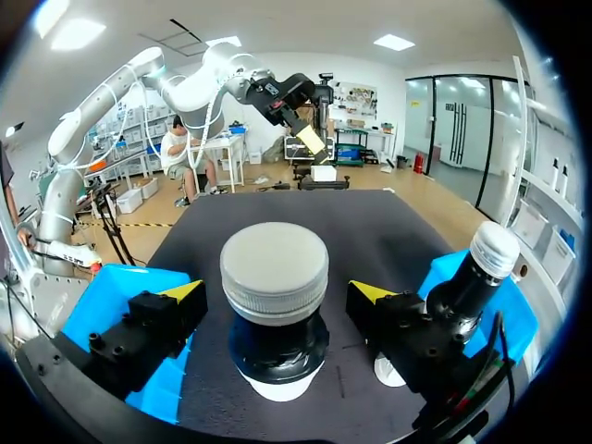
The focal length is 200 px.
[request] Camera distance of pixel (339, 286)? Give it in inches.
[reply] 11.5 inches
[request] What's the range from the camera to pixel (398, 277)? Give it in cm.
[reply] 29.4 centimeters
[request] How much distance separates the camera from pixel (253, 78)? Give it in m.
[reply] 0.289 meters
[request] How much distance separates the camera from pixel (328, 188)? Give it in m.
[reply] 2.447 meters
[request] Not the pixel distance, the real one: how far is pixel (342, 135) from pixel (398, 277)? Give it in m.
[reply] 4.066 meters
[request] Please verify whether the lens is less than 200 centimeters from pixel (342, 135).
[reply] no
